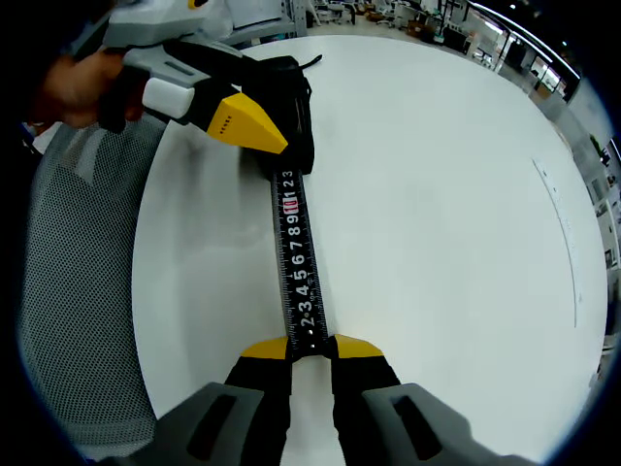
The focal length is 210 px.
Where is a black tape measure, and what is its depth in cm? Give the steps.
Pixel: (301, 288)
Edges: (278, 265), (315, 259)
Span in the image = √((315 − 278)² + (265 − 259)²) = 37 px
Physical span ≈ 2.3 cm
Distance = focal length × physical span / span in the image = 210 × 2.3 / 37 = 13.1 cm
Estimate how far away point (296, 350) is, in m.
0.106
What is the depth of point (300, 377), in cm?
11.8
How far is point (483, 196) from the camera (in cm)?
15.5
